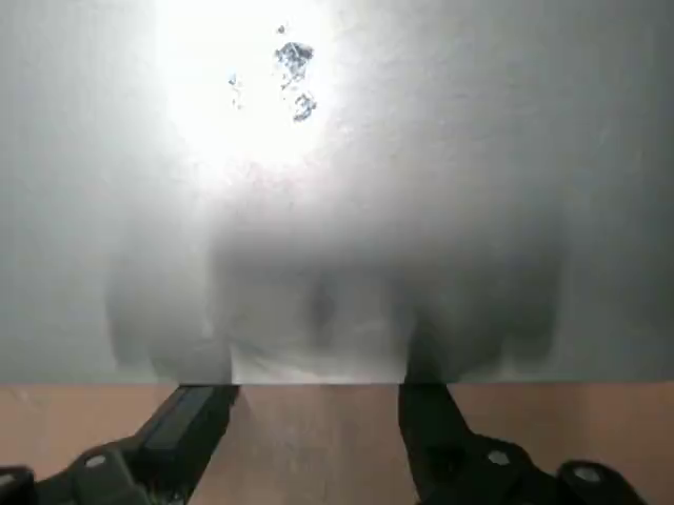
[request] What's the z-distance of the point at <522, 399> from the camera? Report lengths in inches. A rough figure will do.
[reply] 6
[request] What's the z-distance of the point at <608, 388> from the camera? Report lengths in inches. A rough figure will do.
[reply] 6
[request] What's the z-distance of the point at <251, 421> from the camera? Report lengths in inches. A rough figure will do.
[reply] 6
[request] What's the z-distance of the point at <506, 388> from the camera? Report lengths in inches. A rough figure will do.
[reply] 6
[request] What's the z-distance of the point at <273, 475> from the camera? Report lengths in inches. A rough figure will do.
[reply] 6
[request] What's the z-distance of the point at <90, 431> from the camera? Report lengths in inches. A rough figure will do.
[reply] 6
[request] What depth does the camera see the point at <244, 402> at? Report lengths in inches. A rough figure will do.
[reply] 6
